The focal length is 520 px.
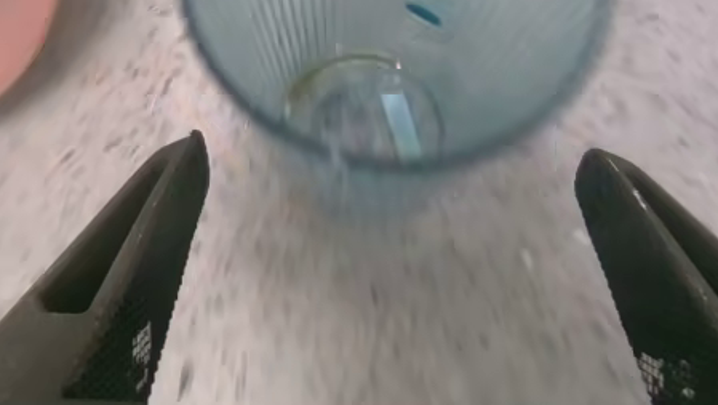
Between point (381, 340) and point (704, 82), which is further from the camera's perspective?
point (704, 82)

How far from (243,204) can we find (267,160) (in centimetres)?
1.9

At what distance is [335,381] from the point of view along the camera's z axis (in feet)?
0.609

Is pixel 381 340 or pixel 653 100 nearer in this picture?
pixel 381 340

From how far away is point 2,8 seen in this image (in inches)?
5.59

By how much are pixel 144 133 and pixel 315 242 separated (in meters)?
0.079

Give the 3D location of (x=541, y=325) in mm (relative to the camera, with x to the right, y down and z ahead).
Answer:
(67, 45, 194)

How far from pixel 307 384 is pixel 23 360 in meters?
0.130

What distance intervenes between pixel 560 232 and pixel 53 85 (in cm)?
20.6

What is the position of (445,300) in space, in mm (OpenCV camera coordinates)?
(32, 36, 194)

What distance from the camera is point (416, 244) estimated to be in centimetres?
19.7

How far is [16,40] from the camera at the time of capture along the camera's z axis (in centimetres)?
15.8

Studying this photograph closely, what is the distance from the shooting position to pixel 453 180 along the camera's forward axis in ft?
0.666

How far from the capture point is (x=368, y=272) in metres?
0.194

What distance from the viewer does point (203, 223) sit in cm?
19.3

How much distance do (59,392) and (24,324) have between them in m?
0.014

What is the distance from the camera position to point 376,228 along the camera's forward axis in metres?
0.197

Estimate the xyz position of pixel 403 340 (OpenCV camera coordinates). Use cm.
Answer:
(1.6, 5.0, 19.0)

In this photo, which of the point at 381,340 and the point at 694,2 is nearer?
the point at 381,340

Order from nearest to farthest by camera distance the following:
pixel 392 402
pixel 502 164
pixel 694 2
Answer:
pixel 392 402 → pixel 502 164 → pixel 694 2

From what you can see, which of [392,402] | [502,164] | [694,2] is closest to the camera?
[392,402]

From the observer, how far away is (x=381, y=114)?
0.200m

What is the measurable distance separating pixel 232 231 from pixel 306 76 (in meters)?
0.065
